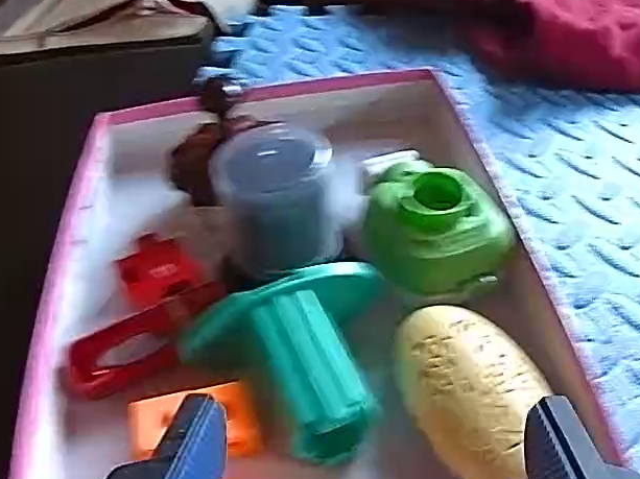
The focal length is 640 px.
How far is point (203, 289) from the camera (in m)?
0.236
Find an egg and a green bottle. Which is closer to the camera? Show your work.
Egg: pixel (468, 382), depth ≈ 19.8 cm
Green bottle: pixel (439, 236), depth ≈ 23.7 cm
Depths: 19.8 < 23.7
Closer to the camera: egg
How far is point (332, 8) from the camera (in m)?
0.480
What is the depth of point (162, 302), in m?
0.232
